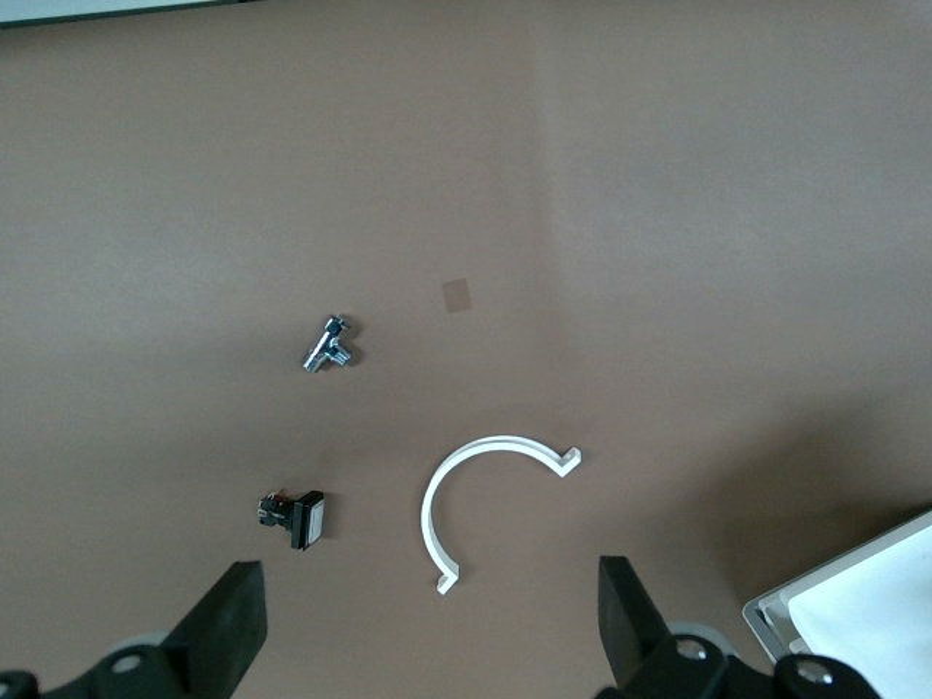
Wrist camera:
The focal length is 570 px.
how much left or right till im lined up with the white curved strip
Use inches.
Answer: right 1.7
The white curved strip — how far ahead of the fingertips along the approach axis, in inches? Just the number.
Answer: 14.9
